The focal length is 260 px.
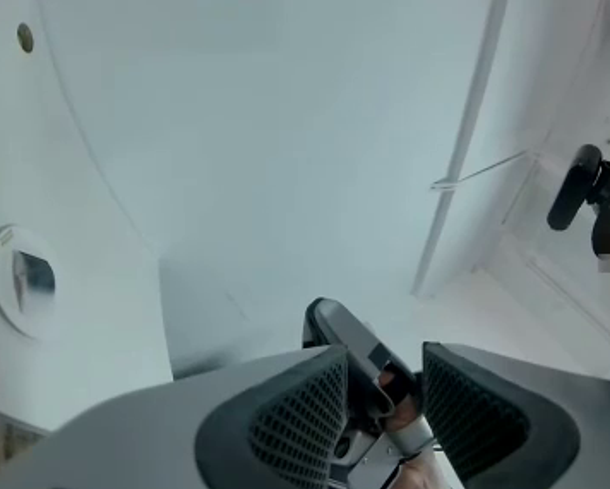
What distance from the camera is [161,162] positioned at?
2.343ft

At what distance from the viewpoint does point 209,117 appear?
677 mm

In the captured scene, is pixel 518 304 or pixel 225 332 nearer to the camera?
pixel 225 332

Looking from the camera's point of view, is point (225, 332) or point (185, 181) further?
point (225, 332)

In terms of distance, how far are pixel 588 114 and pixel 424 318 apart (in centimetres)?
223.4

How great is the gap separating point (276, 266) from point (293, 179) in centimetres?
44.3

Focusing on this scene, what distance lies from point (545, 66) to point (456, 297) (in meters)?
2.148

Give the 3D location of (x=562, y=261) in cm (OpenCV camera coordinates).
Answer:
(225.9, 23.0, 157.9)

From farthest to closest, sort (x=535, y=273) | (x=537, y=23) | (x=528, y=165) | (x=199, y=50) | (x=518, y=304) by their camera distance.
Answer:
(x=518, y=304) → (x=535, y=273) → (x=528, y=165) → (x=537, y=23) → (x=199, y=50)

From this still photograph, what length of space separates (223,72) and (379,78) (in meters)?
0.491

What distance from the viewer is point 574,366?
1.645 metres

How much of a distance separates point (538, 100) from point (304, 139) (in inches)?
60.11

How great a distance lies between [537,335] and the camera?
1.915 metres

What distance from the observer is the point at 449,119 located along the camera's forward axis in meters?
0.958

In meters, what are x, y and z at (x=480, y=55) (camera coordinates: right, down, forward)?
(0.695, -0.813, 0.750)

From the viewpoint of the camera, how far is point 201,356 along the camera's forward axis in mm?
1459

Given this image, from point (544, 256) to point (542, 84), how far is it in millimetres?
1629

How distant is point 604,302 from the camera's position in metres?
1.290

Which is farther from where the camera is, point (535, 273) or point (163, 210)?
point (535, 273)

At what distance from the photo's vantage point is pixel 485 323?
2088mm

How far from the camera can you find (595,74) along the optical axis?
31.67 inches

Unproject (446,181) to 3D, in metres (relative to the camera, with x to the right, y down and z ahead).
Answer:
(0.764, -0.348, 1.244)

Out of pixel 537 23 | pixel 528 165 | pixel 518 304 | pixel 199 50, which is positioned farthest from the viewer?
pixel 518 304
